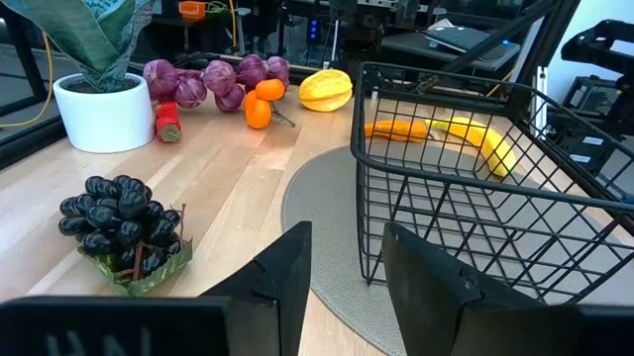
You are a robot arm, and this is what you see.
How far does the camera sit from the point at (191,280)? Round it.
Estimated at 25 cm.
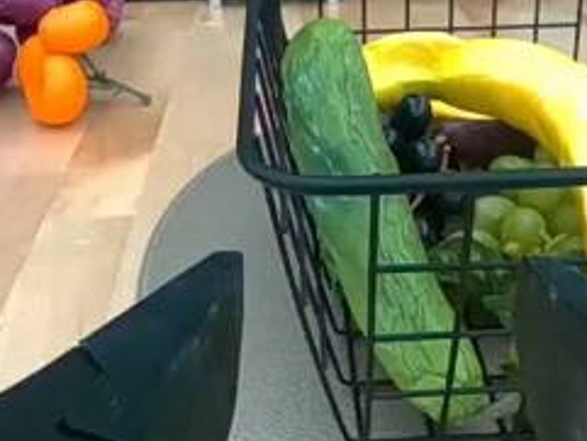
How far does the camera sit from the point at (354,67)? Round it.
Estimated at 31 cm.
